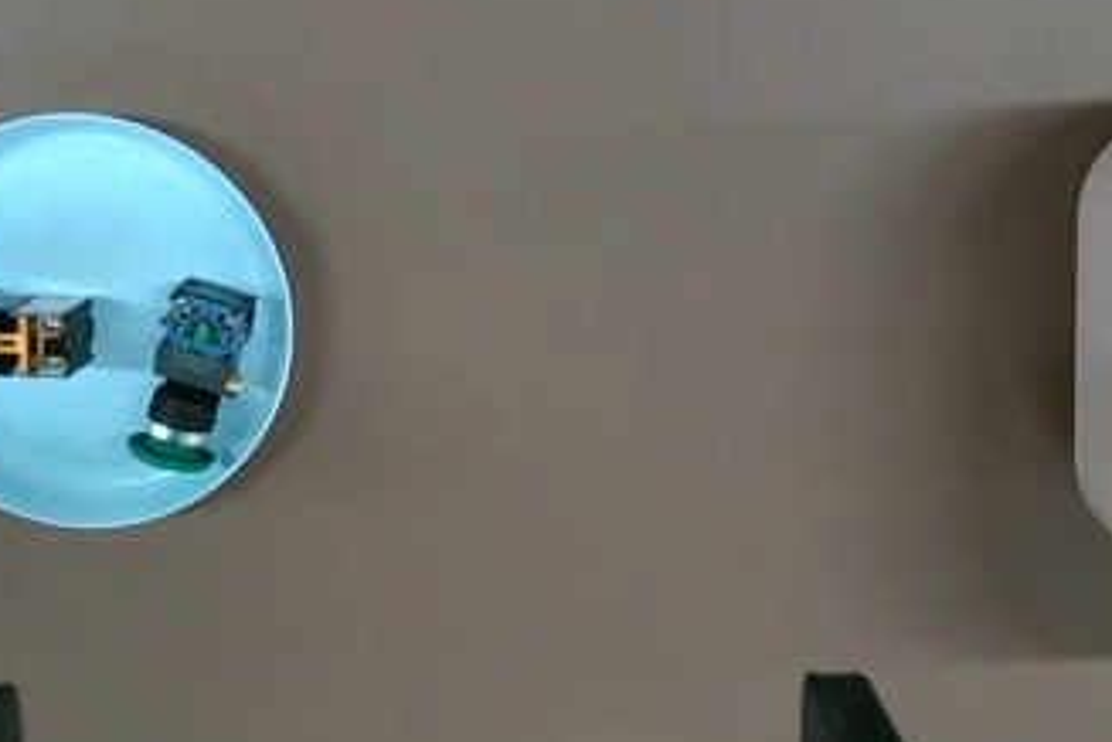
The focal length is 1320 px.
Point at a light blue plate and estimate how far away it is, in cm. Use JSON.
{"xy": [103, 209], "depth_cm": 58.0}
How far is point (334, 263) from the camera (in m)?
0.585
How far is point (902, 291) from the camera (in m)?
0.582
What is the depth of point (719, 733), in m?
0.615
